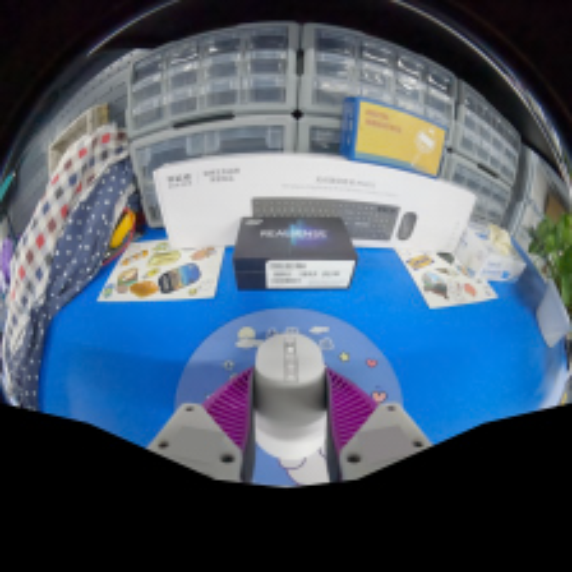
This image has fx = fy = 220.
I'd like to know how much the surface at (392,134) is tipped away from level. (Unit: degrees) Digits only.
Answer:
88
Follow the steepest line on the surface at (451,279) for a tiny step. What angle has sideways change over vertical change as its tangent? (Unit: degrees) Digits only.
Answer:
90
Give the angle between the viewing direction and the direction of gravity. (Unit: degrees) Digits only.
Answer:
44
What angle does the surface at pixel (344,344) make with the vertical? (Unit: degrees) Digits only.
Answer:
89
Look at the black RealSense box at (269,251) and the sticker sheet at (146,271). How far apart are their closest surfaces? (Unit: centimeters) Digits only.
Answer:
3.3
